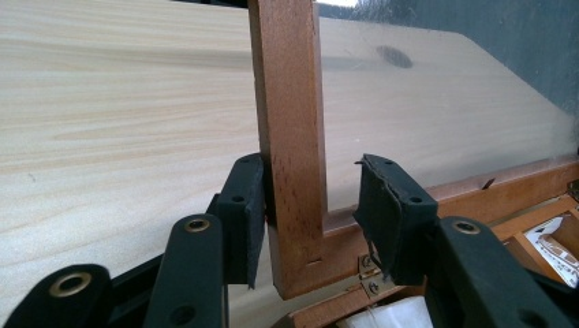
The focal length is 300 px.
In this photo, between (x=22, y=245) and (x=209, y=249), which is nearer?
(x=209, y=249)

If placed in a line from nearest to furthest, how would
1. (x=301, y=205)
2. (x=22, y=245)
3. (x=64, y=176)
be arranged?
(x=301, y=205), (x=22, y=245), (x=64, y=176)

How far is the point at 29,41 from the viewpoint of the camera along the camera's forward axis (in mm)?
202

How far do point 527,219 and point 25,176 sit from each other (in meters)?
0.260

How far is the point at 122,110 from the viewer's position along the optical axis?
0.622 feet

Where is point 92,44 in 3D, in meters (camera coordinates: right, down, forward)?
(-0.147, -0.089, 0.219)

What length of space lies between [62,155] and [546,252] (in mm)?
272

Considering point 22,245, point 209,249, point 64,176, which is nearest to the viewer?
point 209,249

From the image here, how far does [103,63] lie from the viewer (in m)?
0.211

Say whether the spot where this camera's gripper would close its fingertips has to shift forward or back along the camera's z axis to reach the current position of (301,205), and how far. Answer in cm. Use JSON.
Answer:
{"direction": "back", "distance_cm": 2.2}

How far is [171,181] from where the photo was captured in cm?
16.8

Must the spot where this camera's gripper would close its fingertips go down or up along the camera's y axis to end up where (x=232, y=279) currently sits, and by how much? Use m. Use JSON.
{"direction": "down", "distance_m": 0.024}

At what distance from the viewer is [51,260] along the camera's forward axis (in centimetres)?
12.6

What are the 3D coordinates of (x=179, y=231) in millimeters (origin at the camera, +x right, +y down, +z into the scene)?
(-24, 15, 66)

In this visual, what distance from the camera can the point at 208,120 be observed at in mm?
206

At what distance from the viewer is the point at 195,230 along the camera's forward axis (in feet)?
0.218

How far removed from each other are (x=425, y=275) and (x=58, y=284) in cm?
8.2

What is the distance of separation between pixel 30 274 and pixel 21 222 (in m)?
0.026

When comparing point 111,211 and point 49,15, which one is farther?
point 49,15

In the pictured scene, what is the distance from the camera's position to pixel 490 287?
5.2 centimetres

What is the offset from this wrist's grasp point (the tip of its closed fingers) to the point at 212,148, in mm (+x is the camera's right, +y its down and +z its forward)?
(-60, -16, 79)

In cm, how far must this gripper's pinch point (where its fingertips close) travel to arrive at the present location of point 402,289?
5.4

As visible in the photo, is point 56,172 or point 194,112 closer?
point 56,172

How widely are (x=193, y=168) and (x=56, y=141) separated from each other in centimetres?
7.4

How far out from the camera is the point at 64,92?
18.4cm

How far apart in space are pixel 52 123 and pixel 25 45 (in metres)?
0.077

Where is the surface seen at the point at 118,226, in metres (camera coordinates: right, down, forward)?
(-0.083, 0.031, 0.144)
